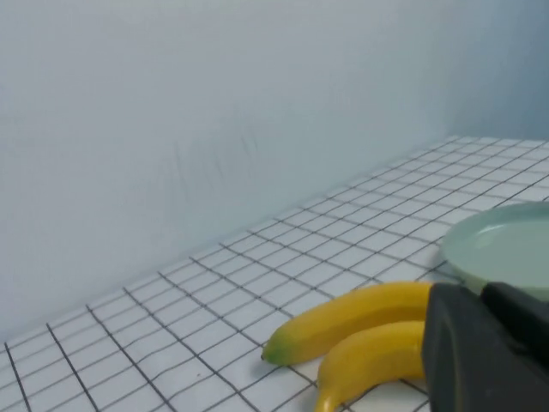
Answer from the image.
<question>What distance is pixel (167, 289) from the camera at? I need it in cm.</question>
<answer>65.7</answer>
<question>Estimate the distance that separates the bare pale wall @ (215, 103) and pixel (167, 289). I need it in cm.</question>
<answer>25.9</answer>
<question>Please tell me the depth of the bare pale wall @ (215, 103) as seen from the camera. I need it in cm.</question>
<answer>71.1</answer>
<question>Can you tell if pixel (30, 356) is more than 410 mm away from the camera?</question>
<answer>yes</answer>
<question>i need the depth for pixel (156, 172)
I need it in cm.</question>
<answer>68.7</answer>
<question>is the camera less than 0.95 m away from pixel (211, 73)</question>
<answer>yes</answer>
